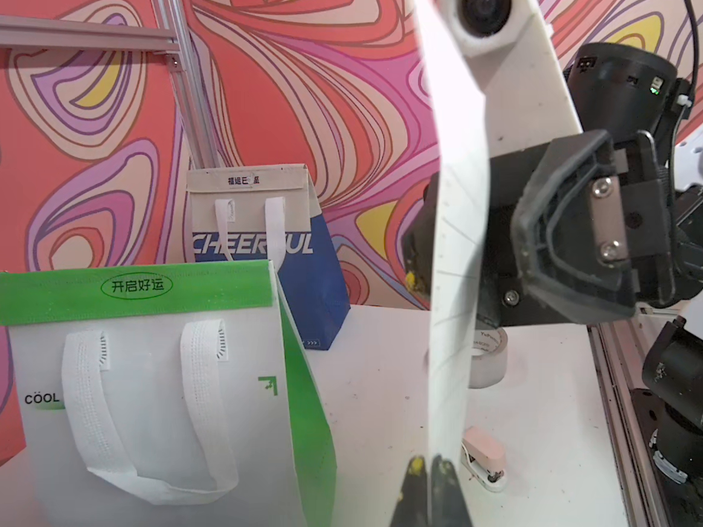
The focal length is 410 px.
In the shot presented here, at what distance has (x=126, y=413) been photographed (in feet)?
1.074

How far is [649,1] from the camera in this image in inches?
18.42

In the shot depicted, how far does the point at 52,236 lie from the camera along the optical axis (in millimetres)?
639

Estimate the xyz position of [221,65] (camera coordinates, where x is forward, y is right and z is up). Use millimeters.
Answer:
(764, -220, 329)

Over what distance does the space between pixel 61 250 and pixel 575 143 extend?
70.1 centimetres

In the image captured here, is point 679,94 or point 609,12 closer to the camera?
point 679,94

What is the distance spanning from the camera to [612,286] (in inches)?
5.16

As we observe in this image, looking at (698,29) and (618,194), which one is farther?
(698,29)

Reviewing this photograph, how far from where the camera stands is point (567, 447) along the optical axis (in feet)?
1.409

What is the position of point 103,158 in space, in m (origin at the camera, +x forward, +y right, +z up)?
(0.695, -0.365, 0.151)

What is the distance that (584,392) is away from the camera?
49.3 centimetres

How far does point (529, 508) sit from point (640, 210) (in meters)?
0.342

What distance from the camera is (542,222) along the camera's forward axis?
12.3 cm

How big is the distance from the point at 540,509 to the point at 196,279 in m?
0.370

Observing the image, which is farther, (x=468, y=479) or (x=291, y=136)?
(x=291, y=136)

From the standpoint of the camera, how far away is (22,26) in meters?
0.567

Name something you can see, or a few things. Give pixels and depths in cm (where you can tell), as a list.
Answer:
- slip (455, 249)
- small pink stapler (482, 455): 40.4 cm

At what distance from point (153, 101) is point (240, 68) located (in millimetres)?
154
